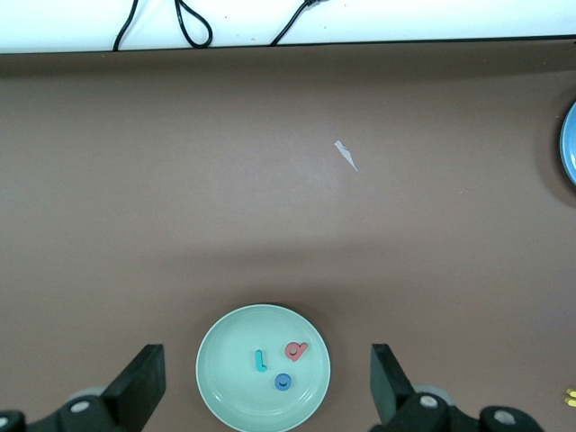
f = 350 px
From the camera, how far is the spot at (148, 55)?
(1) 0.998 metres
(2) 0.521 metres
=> 2
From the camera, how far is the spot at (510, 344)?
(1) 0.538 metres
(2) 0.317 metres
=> 1
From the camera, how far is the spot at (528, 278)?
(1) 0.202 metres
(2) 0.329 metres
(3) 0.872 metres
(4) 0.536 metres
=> 4
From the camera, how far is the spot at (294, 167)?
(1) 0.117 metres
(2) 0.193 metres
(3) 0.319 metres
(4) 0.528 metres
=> 4
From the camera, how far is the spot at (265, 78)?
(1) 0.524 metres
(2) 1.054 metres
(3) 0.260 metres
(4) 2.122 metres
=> 1
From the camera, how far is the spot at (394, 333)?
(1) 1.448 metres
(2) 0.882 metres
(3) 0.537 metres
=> 3
